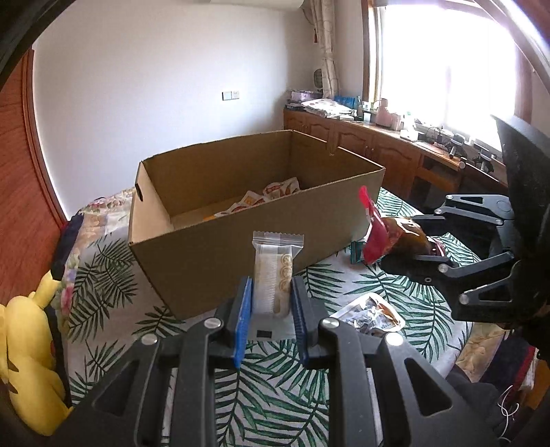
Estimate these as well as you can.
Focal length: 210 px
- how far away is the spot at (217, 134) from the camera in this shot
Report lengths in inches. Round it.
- 74 inches
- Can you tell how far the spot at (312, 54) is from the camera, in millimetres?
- 1740 millimetres
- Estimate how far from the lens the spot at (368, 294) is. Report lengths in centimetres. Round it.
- 24 centimetres
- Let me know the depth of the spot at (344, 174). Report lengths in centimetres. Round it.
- 32 centimetres
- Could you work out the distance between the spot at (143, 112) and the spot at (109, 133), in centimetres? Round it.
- 36 centimetres
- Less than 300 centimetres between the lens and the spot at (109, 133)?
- Yes
